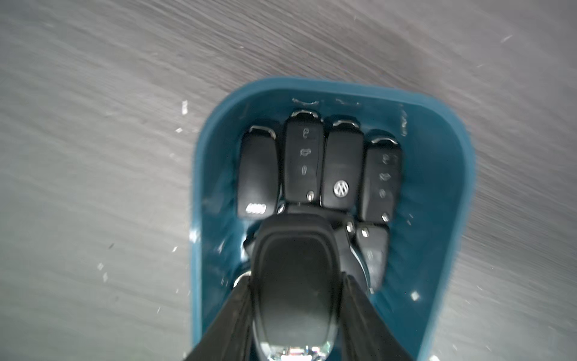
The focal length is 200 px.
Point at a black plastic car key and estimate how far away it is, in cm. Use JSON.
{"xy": [343, 148], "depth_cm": 15.5}
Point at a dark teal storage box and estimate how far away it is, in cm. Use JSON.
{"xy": [407, 307], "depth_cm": 15.3}
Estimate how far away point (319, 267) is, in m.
0.08
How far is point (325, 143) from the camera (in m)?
0.15
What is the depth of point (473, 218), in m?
0.20
